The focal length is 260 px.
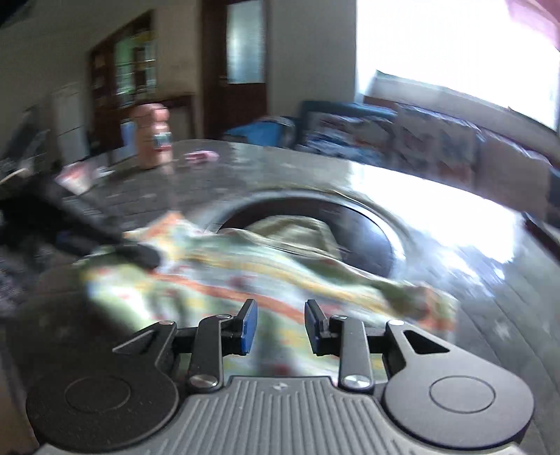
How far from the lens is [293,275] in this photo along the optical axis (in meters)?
0.225

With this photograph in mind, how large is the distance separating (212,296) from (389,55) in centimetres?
281.1

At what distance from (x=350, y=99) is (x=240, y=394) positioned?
2.125 meters

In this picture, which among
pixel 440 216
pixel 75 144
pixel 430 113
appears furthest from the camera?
pixel 75 144

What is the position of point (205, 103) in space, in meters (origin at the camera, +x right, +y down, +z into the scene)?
(-0.800, -1.501, 2.450)

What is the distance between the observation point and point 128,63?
3103 mm

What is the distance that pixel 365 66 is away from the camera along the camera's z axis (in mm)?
1726

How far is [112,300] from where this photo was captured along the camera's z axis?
7.04 inches

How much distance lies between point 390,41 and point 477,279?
272.6 centimetres

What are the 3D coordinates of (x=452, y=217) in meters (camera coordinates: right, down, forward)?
(0.289, -0.040, 0.366)

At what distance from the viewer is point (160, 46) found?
88.33 inches

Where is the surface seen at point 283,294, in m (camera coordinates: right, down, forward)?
(0.003, 0.042, 0.205)

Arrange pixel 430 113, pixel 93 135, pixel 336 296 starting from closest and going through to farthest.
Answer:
pixel 336 296, pixel 430 113, pixel 93 135

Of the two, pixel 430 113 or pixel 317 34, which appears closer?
pixel 430 113

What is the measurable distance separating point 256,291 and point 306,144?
1.622 meters

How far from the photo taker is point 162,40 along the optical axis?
218.6 centimetres

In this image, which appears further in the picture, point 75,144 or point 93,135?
point 93,135

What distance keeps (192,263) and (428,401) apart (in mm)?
235

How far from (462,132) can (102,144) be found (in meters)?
5.279

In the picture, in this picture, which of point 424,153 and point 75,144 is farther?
point 75,144

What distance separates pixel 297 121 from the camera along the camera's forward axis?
1.854 meters

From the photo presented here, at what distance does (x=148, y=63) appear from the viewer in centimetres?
262.9

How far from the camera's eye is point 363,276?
0.756 ft
